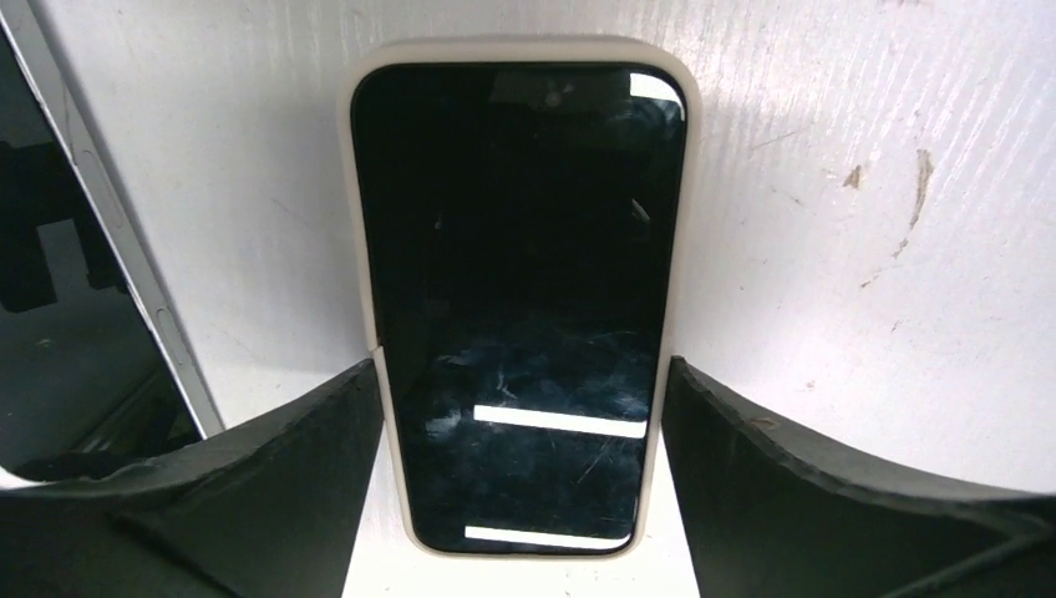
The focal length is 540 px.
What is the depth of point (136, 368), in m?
0.15
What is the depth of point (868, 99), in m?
0.12
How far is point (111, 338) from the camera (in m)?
0.14
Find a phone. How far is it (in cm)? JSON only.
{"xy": [518, 155], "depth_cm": 11.6}
